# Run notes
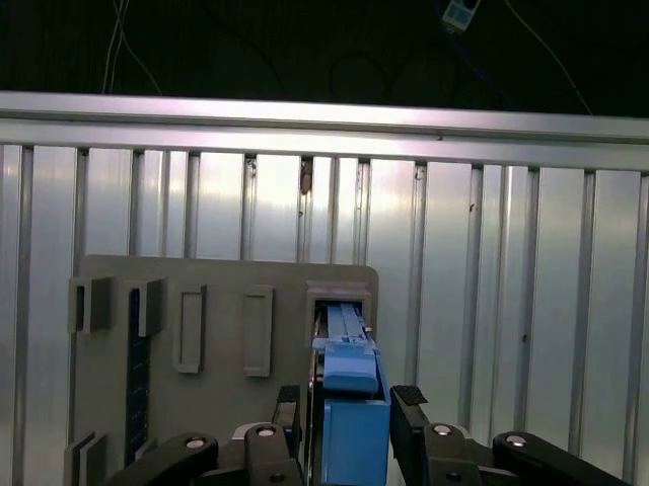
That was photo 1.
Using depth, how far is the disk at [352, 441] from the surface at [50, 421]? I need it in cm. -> 27.4 cm.
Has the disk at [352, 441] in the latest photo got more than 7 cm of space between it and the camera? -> Yes.
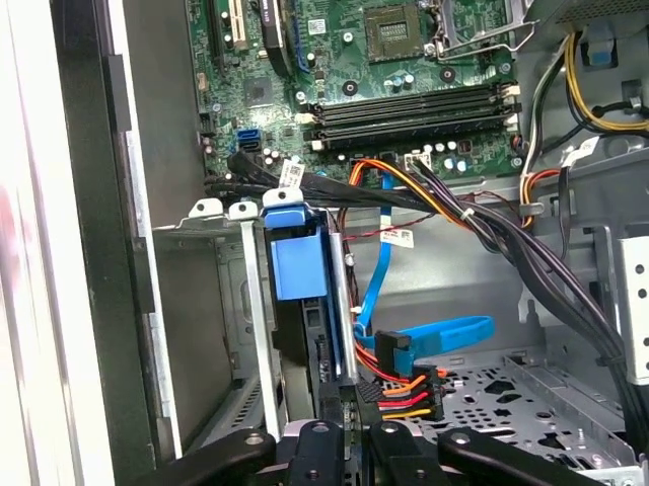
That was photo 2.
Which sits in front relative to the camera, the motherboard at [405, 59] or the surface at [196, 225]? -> The surface at [196, 225].
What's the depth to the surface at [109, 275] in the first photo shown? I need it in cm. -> 27.6 cm.
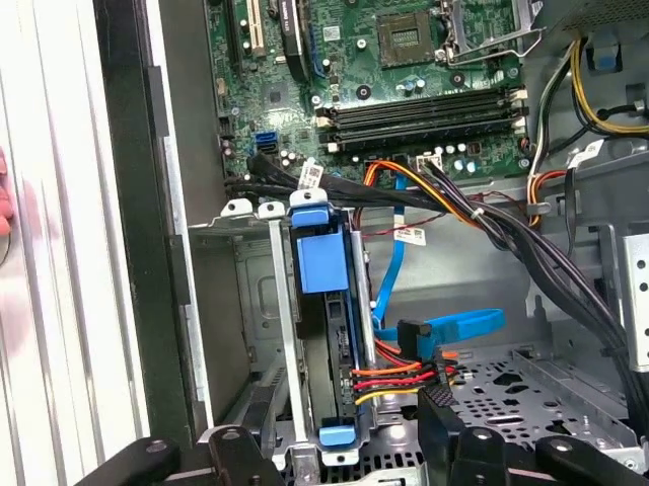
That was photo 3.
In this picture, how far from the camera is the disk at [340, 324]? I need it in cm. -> 19.3 cm.
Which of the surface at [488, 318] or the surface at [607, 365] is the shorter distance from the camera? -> The surface at [488, 318].
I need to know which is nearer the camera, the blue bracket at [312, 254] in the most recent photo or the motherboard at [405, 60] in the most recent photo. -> The blue bracket.
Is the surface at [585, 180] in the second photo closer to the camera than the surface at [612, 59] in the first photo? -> Yes.
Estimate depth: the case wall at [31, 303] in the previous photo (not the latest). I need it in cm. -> 35.0 cm.
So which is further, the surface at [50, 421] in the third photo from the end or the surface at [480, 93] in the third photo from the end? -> The surface at [480, 93] in the third photo from the end.
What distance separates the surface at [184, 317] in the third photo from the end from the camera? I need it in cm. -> 26.9 cm.
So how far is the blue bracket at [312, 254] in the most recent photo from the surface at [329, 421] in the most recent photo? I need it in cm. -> 8.1 cm.
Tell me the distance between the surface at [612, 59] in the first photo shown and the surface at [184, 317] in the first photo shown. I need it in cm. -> 136.5 cm.
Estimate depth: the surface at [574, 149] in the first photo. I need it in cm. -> 28.0 cm.
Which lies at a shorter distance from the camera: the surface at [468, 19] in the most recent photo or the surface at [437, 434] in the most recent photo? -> The surface at [437, 434] in the most recent photo.
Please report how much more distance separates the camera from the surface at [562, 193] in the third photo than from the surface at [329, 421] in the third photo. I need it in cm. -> 8.3 cm.
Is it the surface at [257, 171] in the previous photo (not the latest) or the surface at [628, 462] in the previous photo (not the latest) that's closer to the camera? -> The surface at [628, 462] in the previous photo (not the latest).
